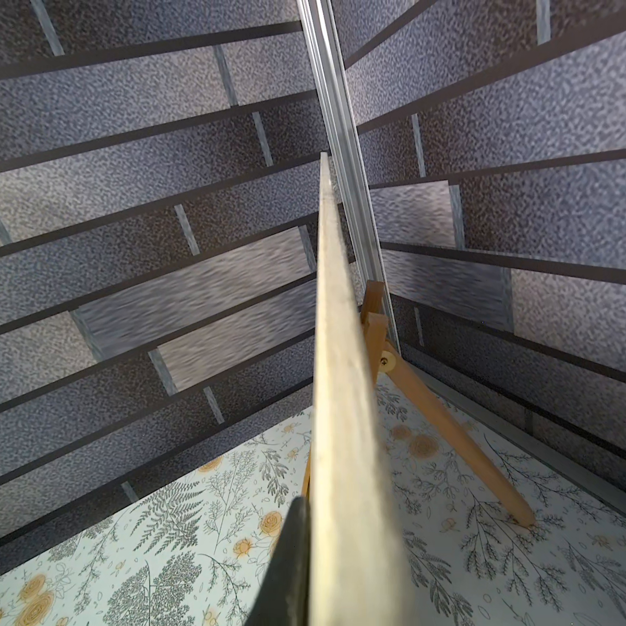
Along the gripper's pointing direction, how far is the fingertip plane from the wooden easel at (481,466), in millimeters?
161
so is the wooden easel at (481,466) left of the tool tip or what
No
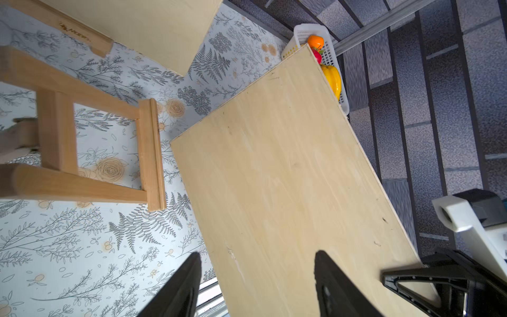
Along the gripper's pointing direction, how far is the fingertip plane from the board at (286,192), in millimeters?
160
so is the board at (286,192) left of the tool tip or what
No
